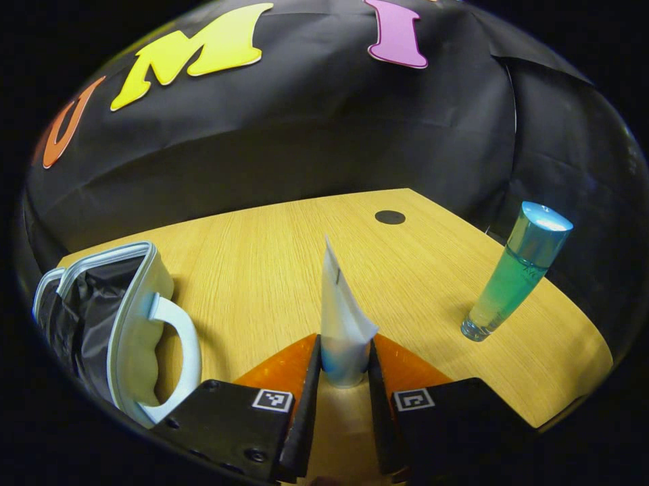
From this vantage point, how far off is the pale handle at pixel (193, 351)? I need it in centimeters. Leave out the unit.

10.9

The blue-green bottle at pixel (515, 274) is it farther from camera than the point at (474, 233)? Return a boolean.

false

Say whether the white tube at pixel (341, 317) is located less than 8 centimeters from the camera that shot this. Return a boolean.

false

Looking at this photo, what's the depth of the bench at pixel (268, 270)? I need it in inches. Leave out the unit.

9.7

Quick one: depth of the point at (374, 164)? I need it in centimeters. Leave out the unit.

41.0

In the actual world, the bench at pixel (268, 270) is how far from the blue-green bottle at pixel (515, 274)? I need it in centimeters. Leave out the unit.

24.1

